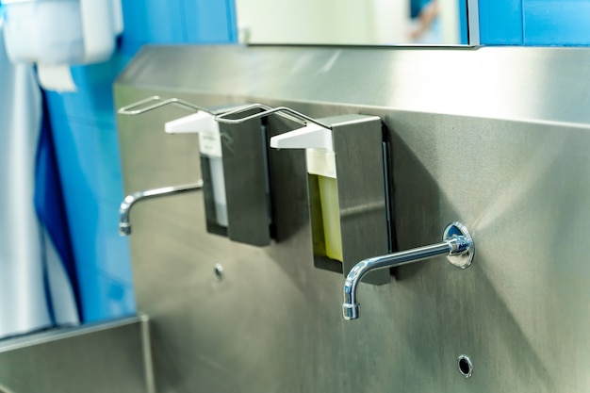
I'd like to know the width of the chrome pipe at (447, 247). Answer: roughly 0.02 m
how long is the soap dispenser at (346, 189) Answer: roughly 0.24 m
